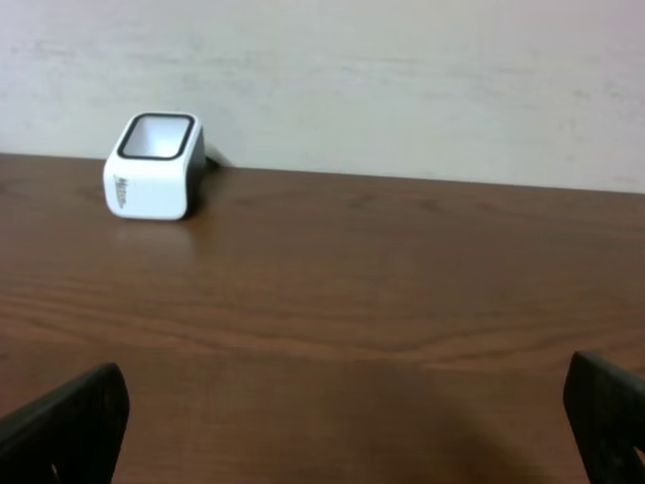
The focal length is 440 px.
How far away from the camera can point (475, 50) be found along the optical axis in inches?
20.24

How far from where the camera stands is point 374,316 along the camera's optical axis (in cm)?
36.0

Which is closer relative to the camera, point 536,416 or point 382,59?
point 536,416

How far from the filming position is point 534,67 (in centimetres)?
51.8

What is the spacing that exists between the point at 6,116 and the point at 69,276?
36.2 cm

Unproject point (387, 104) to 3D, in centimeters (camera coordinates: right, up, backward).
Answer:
(8.4, 17.7, -55.6)

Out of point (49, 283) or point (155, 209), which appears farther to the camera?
point (155, 209)

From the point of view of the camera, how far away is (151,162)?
46.3 centimetres

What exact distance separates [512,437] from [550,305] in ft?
0.50

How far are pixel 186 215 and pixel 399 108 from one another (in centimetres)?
29.7

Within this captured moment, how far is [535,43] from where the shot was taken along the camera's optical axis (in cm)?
50.5

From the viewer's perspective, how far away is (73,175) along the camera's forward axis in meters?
0.58

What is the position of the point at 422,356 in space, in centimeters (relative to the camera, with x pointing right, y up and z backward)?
(7.5, -8.6, -32.2)

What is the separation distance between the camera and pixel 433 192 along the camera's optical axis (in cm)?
56.7

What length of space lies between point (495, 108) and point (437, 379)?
1.271ft

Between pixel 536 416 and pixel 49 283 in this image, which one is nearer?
pixel 536 416

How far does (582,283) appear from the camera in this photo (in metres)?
0.41
